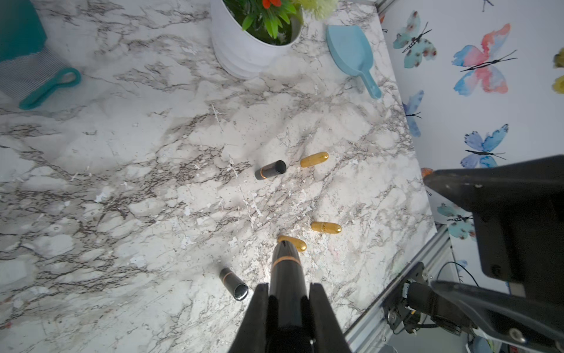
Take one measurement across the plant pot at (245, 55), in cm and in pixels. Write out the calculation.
Actual span: about 11.1 cm
Opposite edges: (212, 34), (285, 52)
Apparent span = sqrt((285 - 212)^2 + (52 - 34)^2) = 75 px
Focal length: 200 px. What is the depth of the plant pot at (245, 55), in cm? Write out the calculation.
Depth = focal length * actual span / apparent span = 200 * 11.1 / 75 = 29.6 cm
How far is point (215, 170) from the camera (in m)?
0.321
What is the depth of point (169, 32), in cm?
30.7
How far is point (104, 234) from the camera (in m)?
0.246
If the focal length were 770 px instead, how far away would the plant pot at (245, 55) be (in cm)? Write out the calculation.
Depth = focal length * actual span / apparent span = 770 * 11.1 / 75 = 114.0 cm
